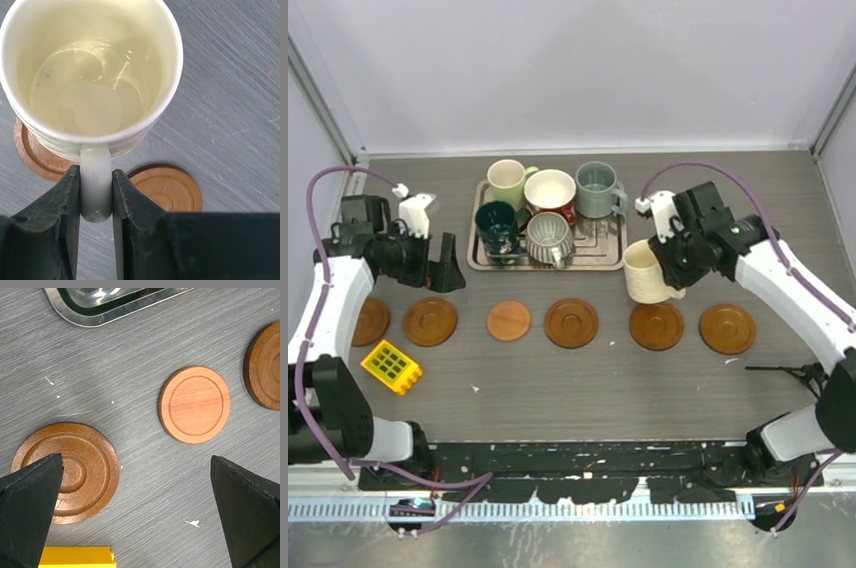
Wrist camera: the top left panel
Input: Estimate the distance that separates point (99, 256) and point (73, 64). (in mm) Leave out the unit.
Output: 267
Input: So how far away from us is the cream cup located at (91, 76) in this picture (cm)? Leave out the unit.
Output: 16.4
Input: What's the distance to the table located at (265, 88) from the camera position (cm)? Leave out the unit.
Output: 29.8
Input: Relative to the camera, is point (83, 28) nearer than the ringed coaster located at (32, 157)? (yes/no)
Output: Yes.
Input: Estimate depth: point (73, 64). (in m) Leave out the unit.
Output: 0.158
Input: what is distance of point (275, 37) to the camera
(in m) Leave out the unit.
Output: 0.283
